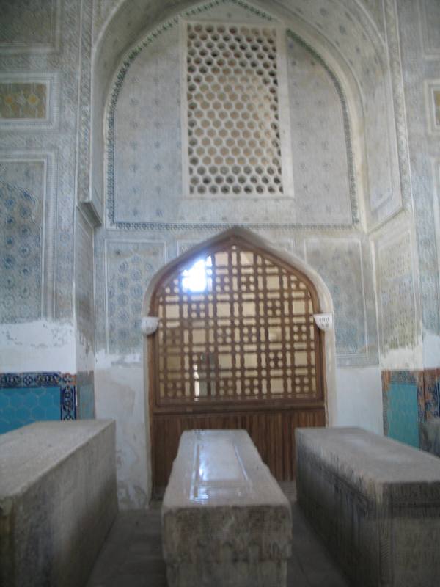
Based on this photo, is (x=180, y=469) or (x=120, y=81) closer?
(x=180, y=469)

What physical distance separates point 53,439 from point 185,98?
4078 mm

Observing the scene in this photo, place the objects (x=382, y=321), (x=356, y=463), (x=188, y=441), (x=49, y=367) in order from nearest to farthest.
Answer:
1. (x=356, y=463)
2. (x=188, y=441)
3. (x=49, y=367)
4. (x=382, y=321)

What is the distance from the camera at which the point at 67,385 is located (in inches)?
179

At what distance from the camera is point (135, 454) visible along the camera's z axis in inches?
202

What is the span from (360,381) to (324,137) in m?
2.58

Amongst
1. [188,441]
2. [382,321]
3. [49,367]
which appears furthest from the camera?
[382,321]

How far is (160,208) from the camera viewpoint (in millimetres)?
5512

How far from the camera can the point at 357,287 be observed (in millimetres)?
5559

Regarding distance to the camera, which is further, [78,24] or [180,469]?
[78,24]

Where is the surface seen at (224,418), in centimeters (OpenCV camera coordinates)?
(4, 126, 555)

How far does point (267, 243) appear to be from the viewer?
5.60m

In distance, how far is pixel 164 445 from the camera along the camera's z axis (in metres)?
5.48

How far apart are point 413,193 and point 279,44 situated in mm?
2391

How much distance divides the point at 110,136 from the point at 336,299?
284cm

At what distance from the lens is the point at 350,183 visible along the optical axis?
5777 millimetres

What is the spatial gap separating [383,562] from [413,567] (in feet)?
0.39

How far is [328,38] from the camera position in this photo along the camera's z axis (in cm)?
588

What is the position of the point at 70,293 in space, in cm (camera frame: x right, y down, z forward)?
(-126, 0, 462)

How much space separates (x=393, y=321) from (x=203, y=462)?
306 centimetres

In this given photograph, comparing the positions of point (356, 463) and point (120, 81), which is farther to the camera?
point (120, 81)

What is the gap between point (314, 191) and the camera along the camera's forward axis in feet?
18.7

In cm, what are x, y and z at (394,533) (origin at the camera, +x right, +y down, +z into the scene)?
(68, 94, 214)
